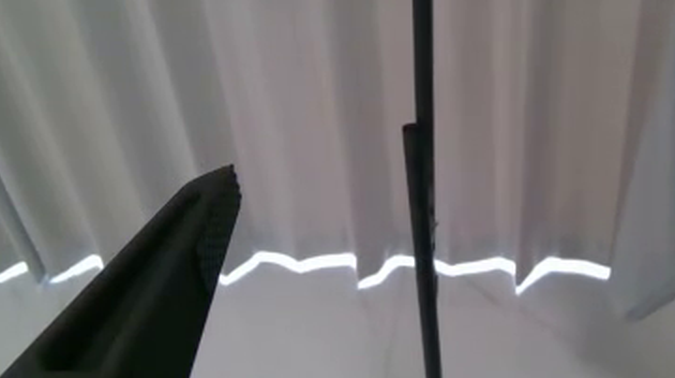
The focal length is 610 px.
Prompt: Which is closer: pixel (45, 199), pixel (381, 45)?
Response: pixel (381, 45)

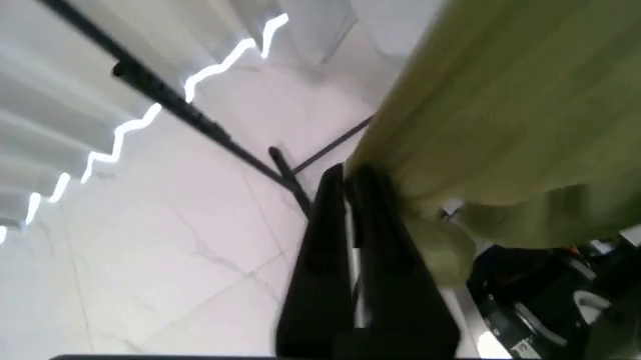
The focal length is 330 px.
Prompt: Which is closer: pixel (92, 253), pixel (268, 267)?
Response: pixel (268, 267)

